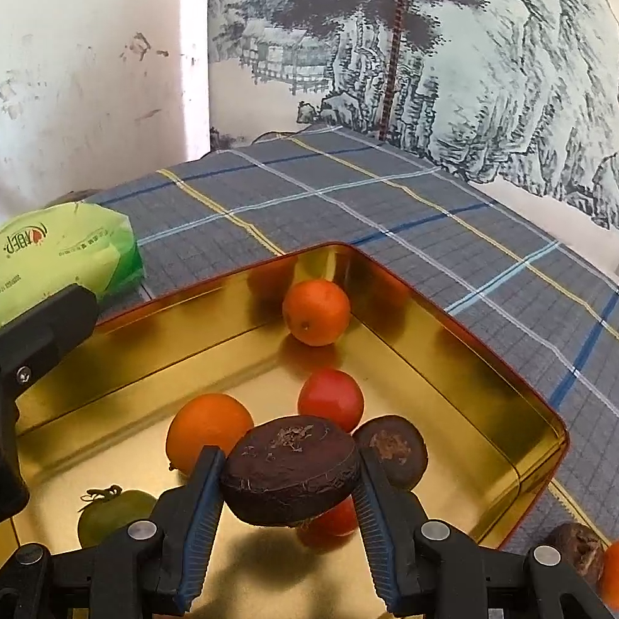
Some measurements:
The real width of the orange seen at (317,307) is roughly 3.8 cm.
